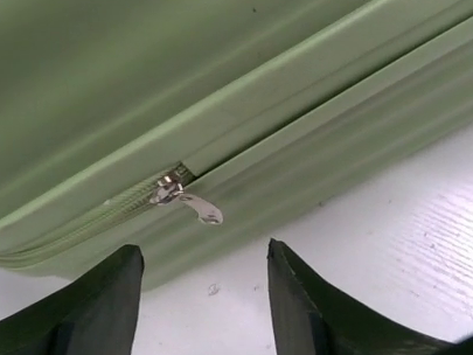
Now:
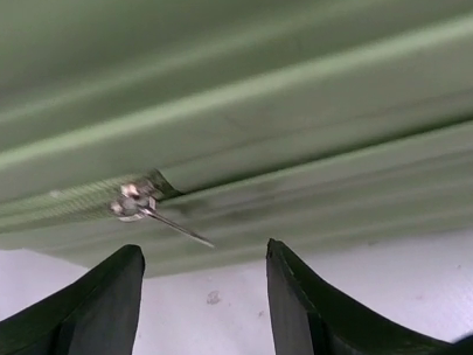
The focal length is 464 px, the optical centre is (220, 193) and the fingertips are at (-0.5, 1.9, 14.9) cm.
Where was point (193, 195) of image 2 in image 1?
[205, 176]
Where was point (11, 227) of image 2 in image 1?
[74, 240]
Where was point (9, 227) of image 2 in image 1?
[73, 241]
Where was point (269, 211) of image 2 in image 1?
[259, 181]
